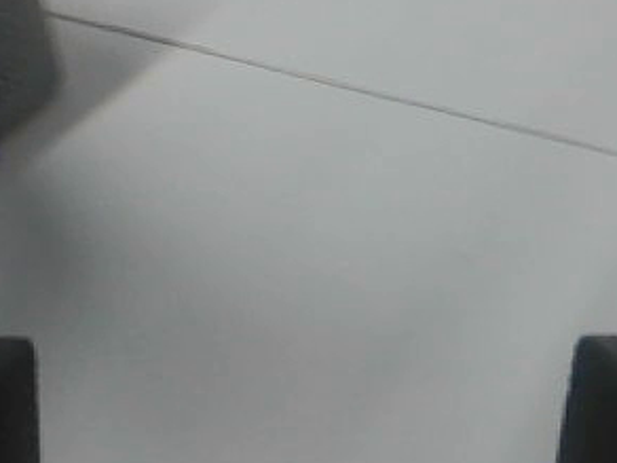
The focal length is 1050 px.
> What distance is the surface at (303, 66) from the camera at?
A. 65.3cm
B. 128.2cm
A
> Of the surface at (271, 313) and the surface at (178, 28), which sits deeper in the scene?
A. the surface at (178, 28)
B. the surface at (271, 313)
A
> Find the depth of the surface at (292, 299).
A. 50.2cm
B. 96.8cm
A
> Which object lies further away from the lens, the surface at (17, 187) or the surface at (575, 303)?
A. the surface at (575, 303)
B. the surface at (17, 187)
B
> Estimate the distance between the camera and the surface at (294, 324).
A. 95.5cm
B. 49.1cm
B
> Distance between the surface at (271, 313) and the surface at (17, 187) please
A. 32.6cm
B. 10.3cm
C. 18.4cm
D. 5.8cm
C
